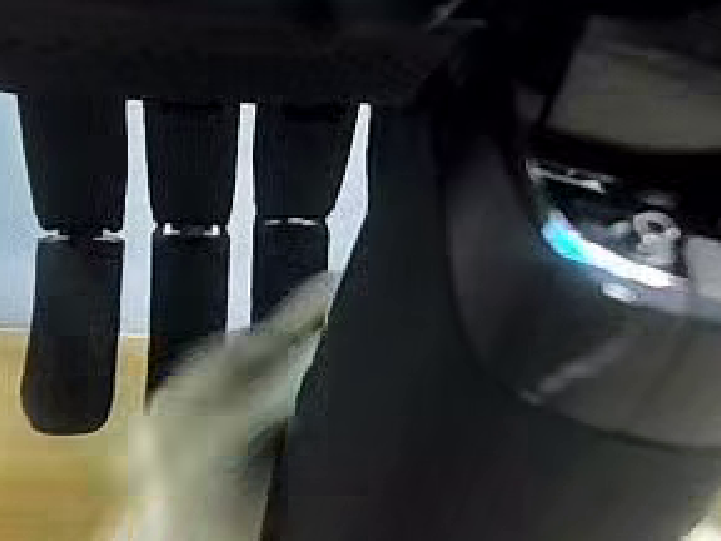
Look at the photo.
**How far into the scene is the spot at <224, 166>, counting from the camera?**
14.4 centimetres.

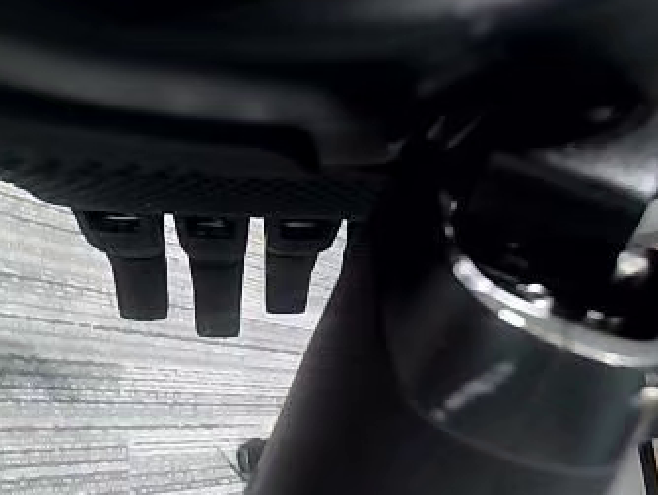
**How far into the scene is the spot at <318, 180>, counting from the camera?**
7.2 centimetres.

